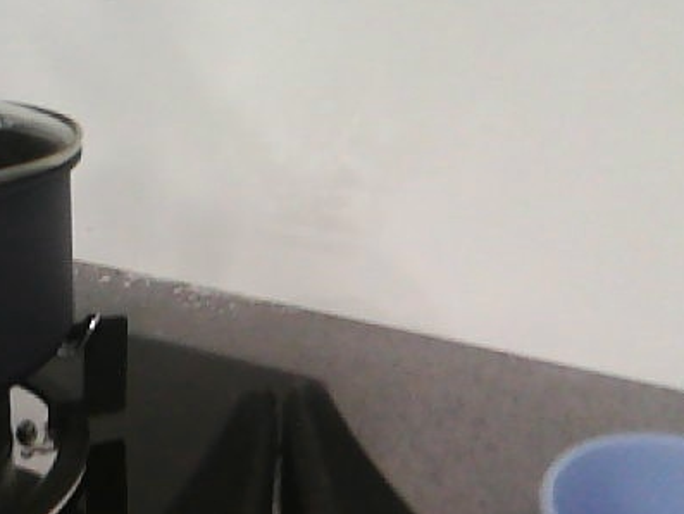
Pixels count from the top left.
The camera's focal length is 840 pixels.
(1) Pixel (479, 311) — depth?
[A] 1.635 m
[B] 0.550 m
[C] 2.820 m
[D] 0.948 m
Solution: [B]
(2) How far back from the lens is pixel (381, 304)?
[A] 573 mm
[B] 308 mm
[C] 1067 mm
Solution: [A]
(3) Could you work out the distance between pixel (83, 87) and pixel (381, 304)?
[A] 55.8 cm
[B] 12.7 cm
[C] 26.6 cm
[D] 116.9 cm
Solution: [C]
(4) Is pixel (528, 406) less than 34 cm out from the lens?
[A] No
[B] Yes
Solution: [A]
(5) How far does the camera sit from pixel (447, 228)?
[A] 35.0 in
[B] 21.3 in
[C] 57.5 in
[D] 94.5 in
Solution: [B]
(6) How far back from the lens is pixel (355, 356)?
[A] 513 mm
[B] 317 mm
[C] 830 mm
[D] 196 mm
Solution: [A]
